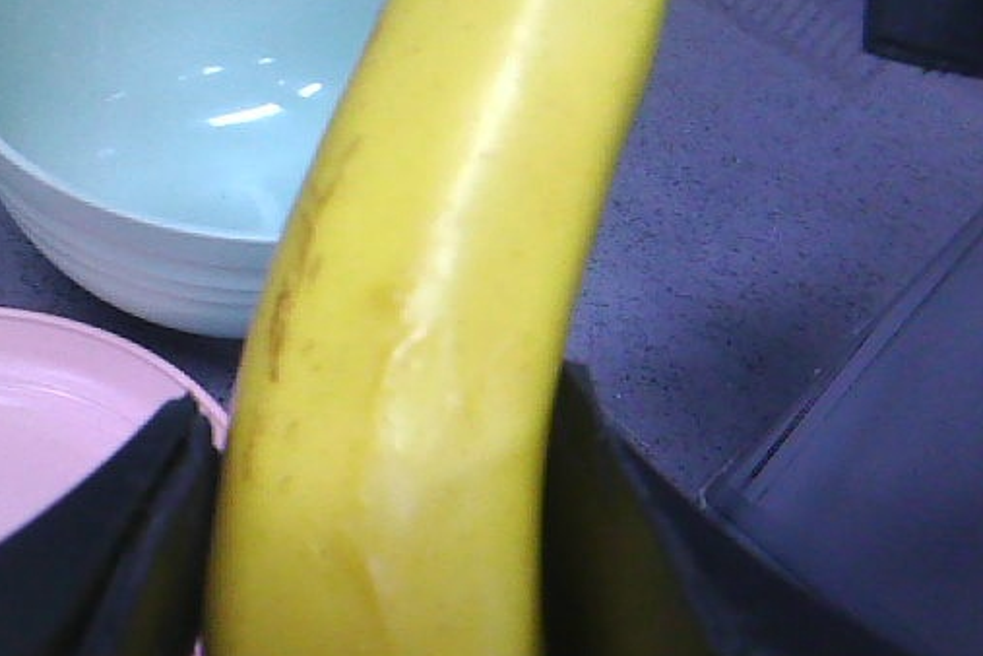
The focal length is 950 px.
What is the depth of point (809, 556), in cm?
33.5
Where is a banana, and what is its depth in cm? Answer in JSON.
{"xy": [371, 596], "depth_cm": 9.5}
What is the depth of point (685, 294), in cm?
42.3
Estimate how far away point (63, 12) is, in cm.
37.0
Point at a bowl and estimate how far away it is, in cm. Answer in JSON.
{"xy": [148, 61], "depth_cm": 40.9}
